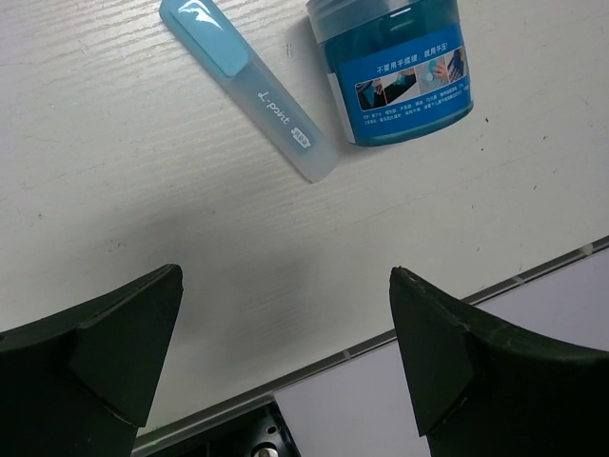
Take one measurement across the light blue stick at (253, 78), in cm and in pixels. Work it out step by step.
Actual size ≈ 2.4 cm
Edges: (231, 99), (267, 67)
Size in pixels = √((267 − 231)² + (99 − 67)²) = 48 px
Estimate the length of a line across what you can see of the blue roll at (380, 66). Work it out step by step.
Actual size ≈ 6.0 cm
Edges: (329, 76), (464, 50)
Size in pixels = √((464 − 329)² + (76 − 50)²) = 137 px
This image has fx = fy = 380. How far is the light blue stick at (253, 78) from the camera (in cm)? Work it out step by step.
Depth = focal length × actual size ÷ size in pixels = 380 × 2.4 ÷ 48 = 19.0 cm
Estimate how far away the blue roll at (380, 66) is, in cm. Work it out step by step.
Depth = focal length × actual size ÷ size in pixels = 380 × 6.0 ÷ 137 = 16.6 cm
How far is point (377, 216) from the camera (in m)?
0.246
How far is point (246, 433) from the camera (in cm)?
27.3
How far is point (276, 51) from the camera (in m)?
0.199
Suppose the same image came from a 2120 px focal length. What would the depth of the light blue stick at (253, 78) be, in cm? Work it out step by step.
Depth = focal length × actual size ÷ size in pixels = 2120 × 2.4 ÷ 48 = 106.0 cm
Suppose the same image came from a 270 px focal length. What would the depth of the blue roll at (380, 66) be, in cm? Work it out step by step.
Depth = focal length × actual size ÷ size in pixels = 270 × 6.0 ÷ 137 = 11.8 cm
